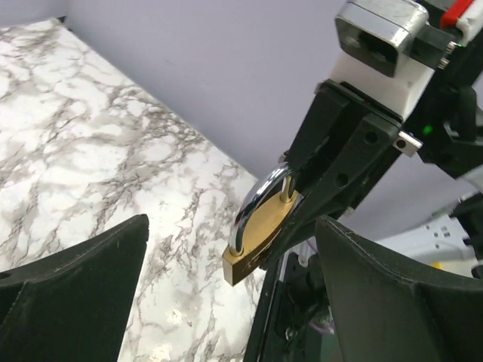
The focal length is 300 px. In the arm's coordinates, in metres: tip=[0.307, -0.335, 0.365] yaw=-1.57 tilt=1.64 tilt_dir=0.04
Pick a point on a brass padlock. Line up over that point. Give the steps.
Brass padlock: pixel (259, 219)
Spot straight below the gripper: below the image
Gap right in the image ~ 0.033 m
Gap up in the image ~ 0.028 m
Image right, in the arm's axes = (cos(yaw), sin(yaw)) = (cos(-1.57), sin(-1.57)) = (0.001, -1.000)
Image up, in the arm's axes = (-sin(yaw), cos(yaw)) = (1.000, 0.001)
Move = gap right * image right + gap up * image up = 0.033 * (0.001, -1.000) + 0.028 * (1.000, 0.001) = (0.028, -0.033) m
Target = tip + move = (0.307, -0.335) + (0.028, -0.033) = (0.335, -0.368) m
Distance to move = sqrt(0.028**2 + (-0.033)**2) = 0.043 m
Already lined up (within 0.02 m)? 0.043 >= 0.02, so no
